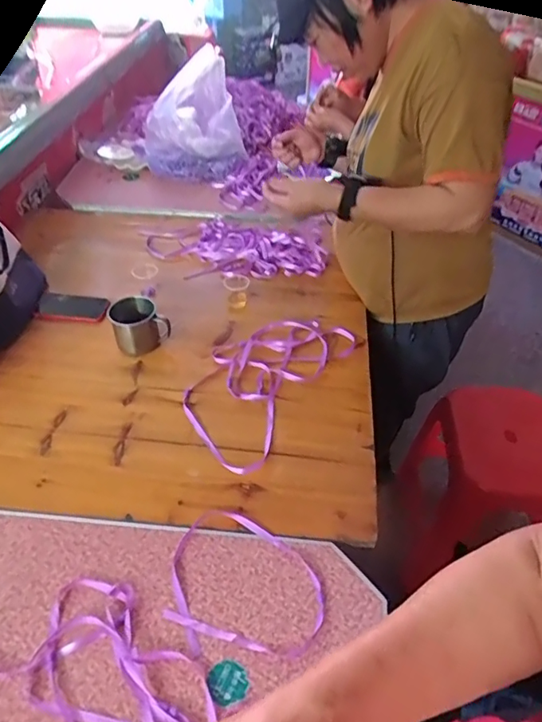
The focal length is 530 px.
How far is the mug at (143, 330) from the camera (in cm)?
96.9
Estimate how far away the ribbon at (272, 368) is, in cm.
92.1
